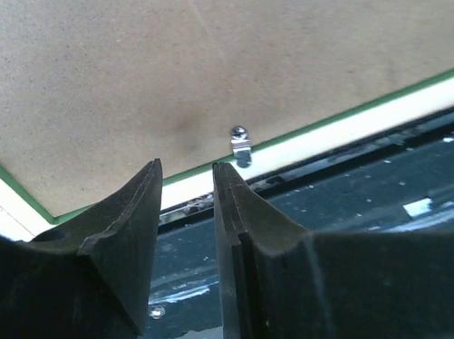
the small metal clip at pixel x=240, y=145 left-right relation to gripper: Right
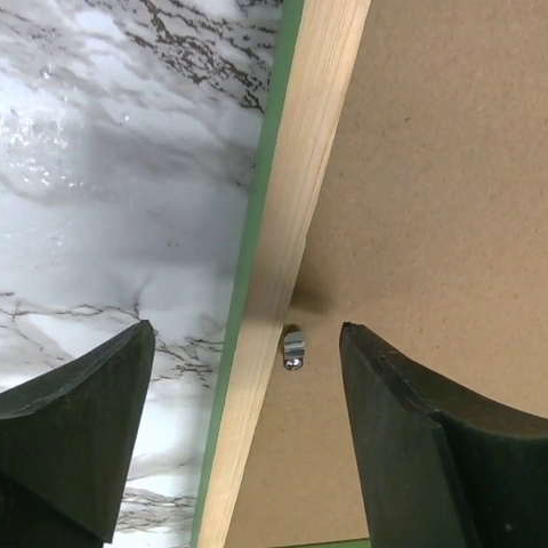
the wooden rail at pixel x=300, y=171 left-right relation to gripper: Right
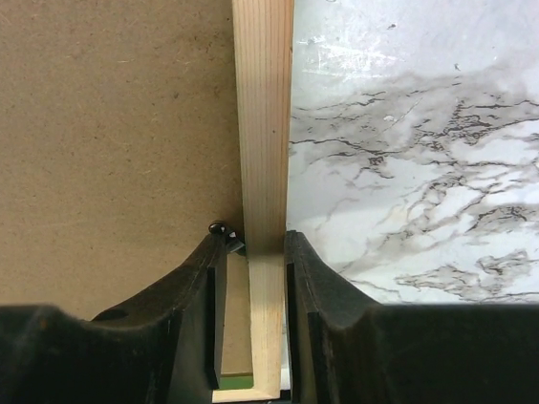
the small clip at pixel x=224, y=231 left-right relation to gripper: Left
